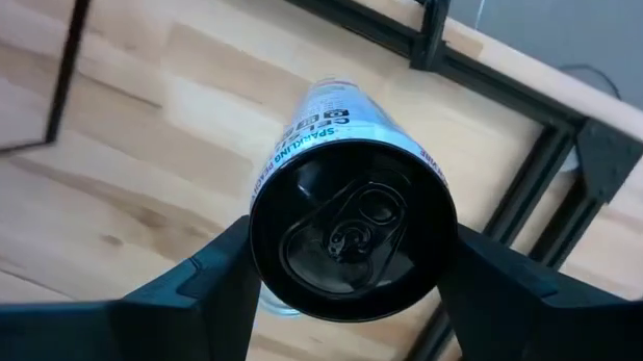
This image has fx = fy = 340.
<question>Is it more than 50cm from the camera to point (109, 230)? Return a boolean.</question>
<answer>False</answer>
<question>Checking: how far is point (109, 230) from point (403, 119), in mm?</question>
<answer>About 309mm.</answer>
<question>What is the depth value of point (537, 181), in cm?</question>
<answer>The depth is 30cm.</answer>
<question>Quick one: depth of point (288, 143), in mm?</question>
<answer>That's 98mm.</answer>
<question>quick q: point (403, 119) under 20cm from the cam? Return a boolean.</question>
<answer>False</answer>
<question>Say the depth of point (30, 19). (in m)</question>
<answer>0.29m.</answer>
